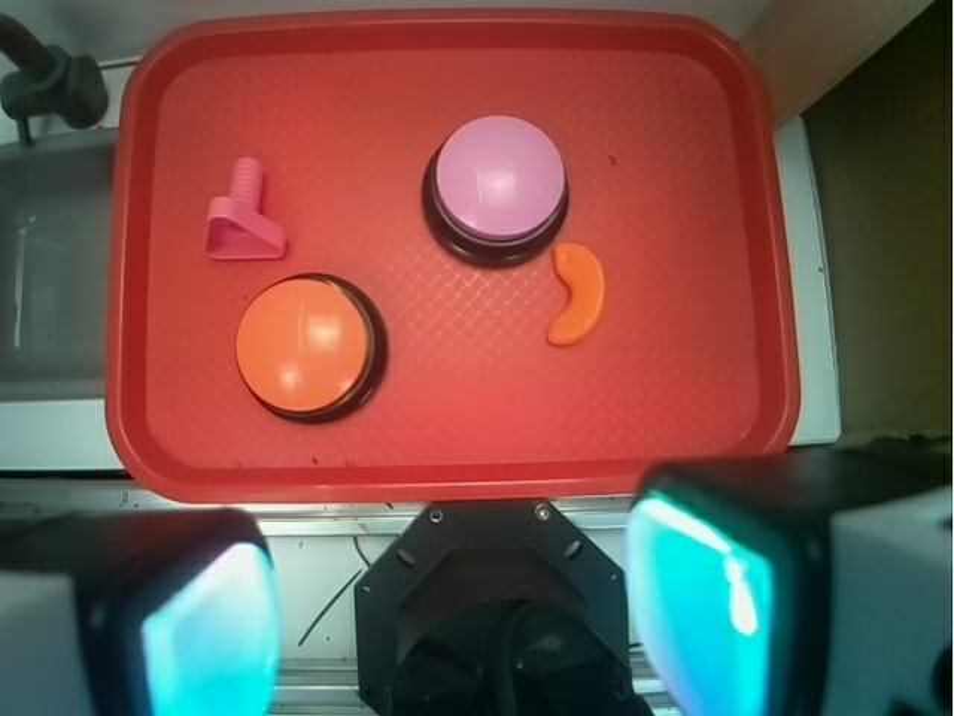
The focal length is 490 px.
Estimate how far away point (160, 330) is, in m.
0.289
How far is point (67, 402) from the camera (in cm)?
29.1
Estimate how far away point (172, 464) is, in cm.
28.1
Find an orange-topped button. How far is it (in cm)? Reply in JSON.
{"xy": [304, 346], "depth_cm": 25.5}
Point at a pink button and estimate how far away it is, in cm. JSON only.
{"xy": [497, 184], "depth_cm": 26.4}
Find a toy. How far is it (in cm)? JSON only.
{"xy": [245, 221], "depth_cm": 26.3}
